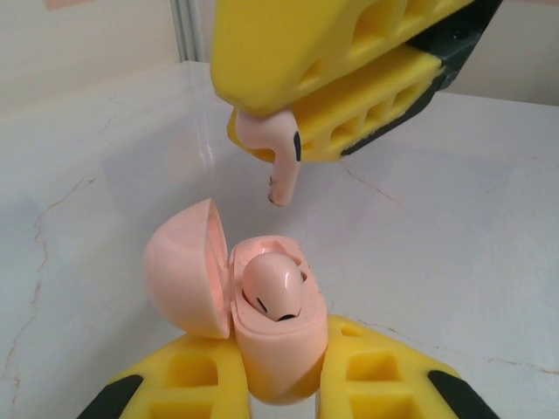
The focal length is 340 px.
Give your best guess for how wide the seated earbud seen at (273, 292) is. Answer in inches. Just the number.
0.5

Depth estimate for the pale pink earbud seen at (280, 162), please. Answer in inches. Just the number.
3.2

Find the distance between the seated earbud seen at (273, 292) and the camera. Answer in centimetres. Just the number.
6.9

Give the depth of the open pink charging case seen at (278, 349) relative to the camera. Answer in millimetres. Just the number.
66

